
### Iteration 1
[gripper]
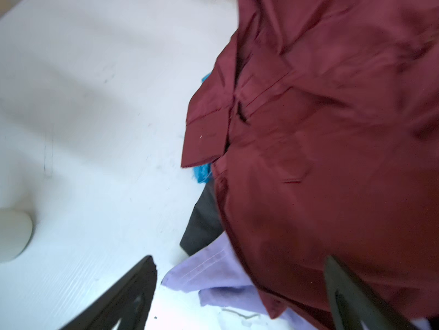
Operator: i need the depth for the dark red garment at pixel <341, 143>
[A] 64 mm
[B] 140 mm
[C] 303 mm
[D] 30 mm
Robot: [B]
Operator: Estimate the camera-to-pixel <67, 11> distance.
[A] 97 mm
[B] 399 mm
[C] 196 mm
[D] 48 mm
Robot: [B]
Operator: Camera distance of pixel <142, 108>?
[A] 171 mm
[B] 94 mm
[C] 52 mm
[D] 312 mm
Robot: [D]

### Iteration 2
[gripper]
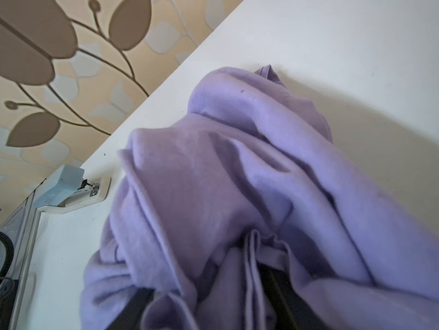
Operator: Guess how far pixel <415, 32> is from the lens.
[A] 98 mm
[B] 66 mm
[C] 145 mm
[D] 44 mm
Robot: [C]
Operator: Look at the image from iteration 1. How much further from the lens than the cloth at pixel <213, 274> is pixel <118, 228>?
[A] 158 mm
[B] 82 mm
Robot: [B]
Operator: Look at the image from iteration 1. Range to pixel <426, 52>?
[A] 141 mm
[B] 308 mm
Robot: [A]
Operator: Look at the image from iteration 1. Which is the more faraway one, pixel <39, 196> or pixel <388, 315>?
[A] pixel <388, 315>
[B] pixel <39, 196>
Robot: [B]
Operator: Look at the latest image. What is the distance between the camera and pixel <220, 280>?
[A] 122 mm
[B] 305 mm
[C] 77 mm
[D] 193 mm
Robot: [C]
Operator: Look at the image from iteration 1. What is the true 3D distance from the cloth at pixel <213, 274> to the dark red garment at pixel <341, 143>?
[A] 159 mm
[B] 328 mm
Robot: [A]
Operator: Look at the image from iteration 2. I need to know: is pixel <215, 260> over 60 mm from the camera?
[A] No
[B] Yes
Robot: [B]
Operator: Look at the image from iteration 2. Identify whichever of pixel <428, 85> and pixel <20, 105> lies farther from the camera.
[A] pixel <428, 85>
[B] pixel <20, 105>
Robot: [B]
